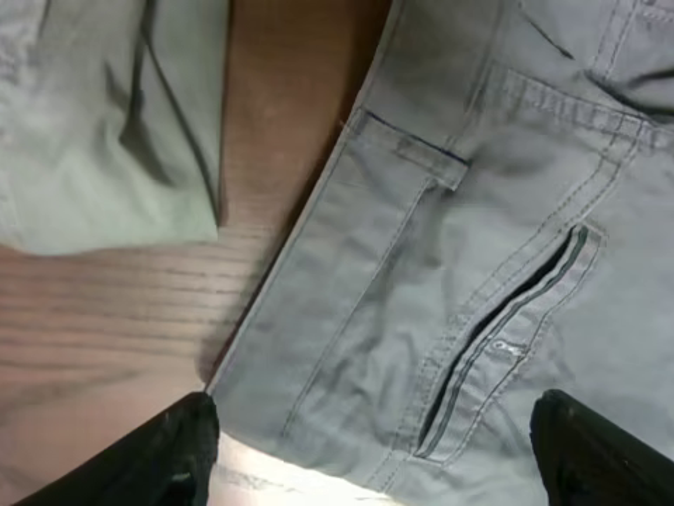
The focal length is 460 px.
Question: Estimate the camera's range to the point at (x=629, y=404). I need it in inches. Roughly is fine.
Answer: Approximately 9 in.

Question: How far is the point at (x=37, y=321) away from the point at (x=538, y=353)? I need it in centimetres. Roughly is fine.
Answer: Around 23 cm, point to point.

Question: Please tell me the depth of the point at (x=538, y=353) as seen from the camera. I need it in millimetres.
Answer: About 220 mm.

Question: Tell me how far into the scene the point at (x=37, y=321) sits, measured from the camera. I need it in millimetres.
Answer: Somewhere near 196 mm.

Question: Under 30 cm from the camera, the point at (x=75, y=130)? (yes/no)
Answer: yes

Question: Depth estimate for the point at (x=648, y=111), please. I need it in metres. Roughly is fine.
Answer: 0.20 m.

